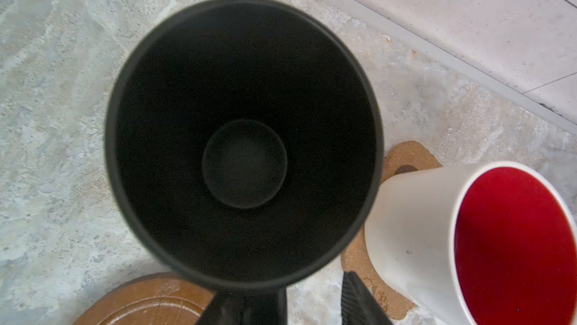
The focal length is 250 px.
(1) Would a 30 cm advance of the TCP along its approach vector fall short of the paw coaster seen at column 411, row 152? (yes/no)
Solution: No.
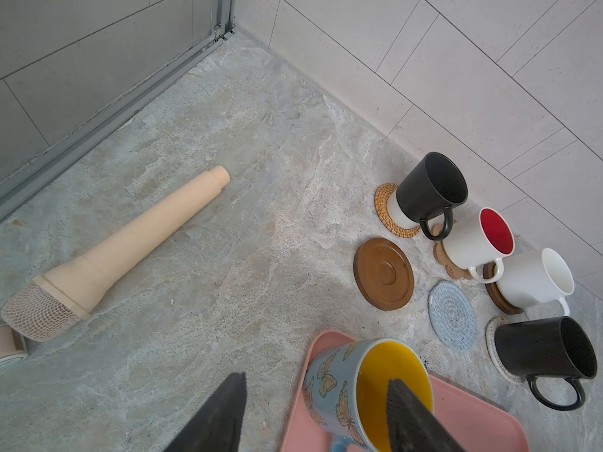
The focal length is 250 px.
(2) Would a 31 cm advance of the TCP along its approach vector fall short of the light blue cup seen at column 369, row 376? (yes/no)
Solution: No.
